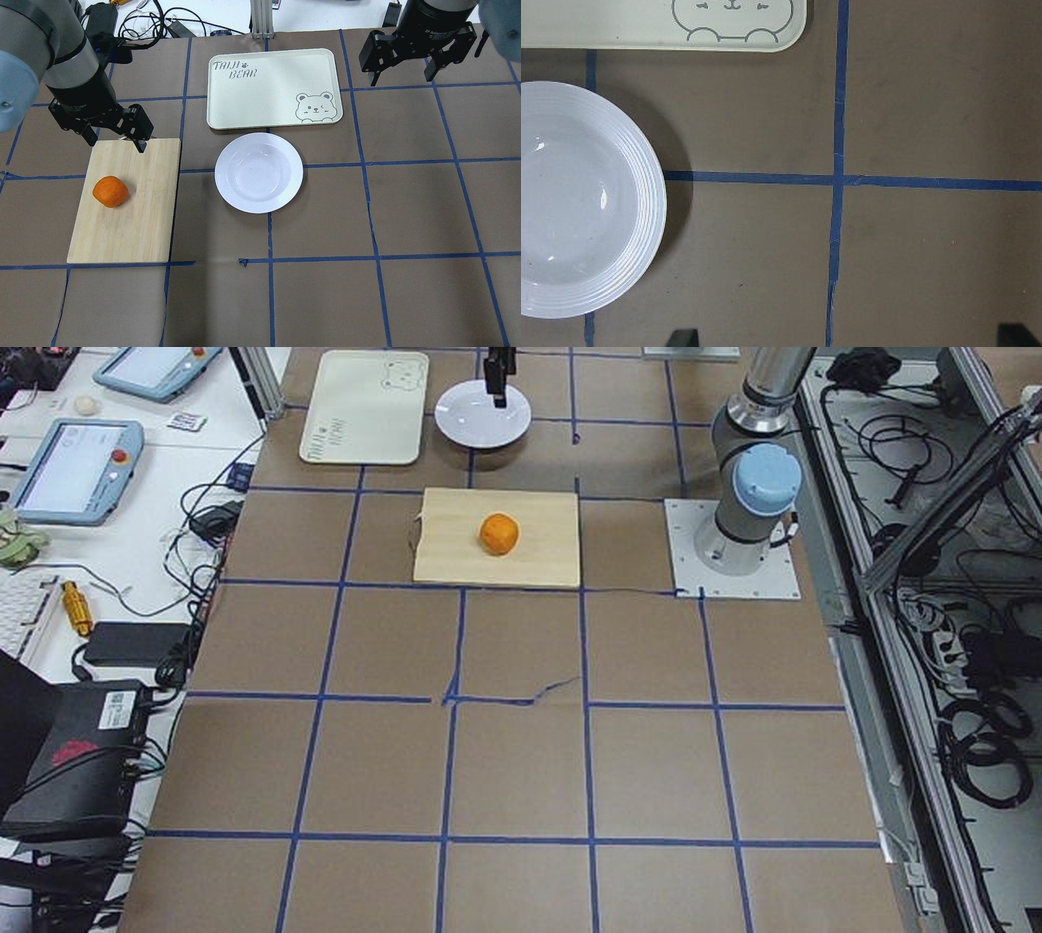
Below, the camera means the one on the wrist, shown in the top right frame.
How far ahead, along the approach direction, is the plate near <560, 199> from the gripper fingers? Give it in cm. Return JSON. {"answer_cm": 32.0}
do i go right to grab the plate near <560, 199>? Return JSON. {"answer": false}
